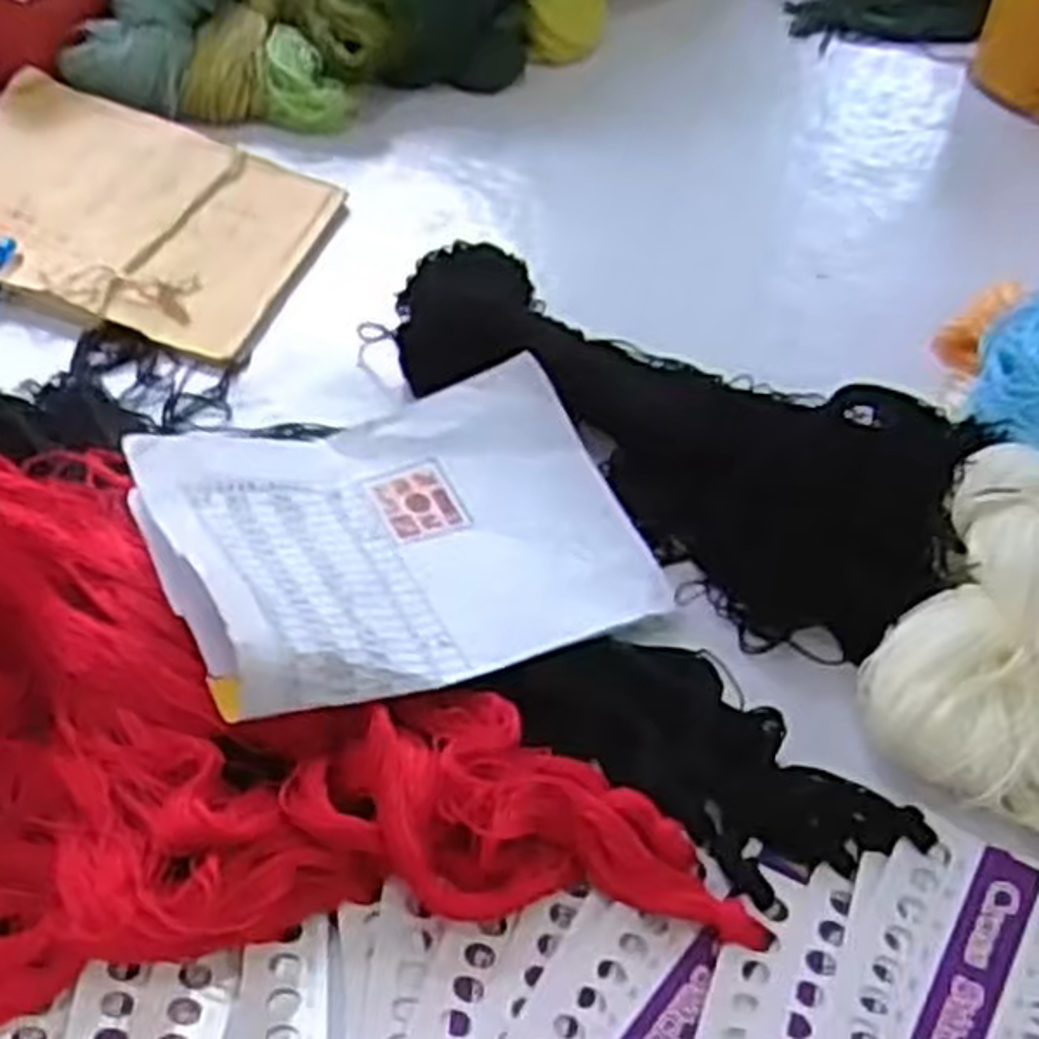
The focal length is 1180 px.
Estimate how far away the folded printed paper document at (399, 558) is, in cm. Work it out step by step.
Endpoints: (163, 593), (617, 498)
Real size ~ 19.9 cm
Size in pixels = sqrt((617 - 163)**2 + (593 - 498)**2) = 464 px
Distance from the camera = focal length * real size / size in pixels = 1180 * 19.9 / 464 = 50.6 cm
